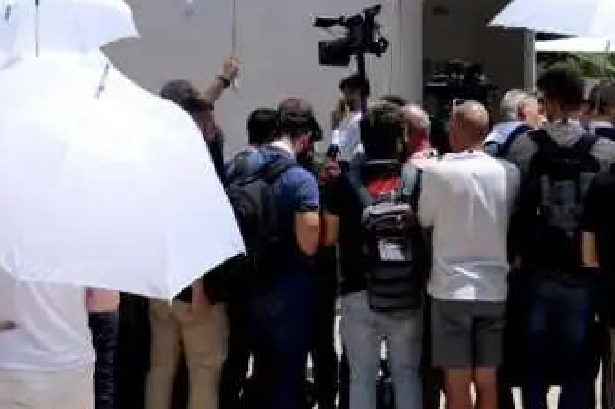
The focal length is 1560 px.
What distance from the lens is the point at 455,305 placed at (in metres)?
6.55

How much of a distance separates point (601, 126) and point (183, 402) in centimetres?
226

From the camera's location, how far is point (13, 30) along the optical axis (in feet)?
28.4

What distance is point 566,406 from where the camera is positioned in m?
6.87

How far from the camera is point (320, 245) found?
22.4 ft

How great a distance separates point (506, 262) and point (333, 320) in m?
0.96

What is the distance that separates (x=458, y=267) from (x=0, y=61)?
3.60m

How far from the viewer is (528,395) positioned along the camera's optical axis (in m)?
6.94

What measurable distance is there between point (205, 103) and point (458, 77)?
176 centimetres

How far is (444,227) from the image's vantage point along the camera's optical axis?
257 inches

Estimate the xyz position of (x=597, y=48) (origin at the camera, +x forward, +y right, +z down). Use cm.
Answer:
(1125, 204, -110)

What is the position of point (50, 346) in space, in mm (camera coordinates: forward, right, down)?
(4377, -729, 403)

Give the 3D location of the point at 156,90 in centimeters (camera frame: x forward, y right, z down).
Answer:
(1261, -123, -93)

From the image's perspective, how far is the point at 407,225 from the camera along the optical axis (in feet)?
21.8

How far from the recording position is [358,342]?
6.87 metres

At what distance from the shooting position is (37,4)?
8506 millimetres

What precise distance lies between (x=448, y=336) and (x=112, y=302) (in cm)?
222

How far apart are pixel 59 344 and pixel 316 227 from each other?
2.38 metres
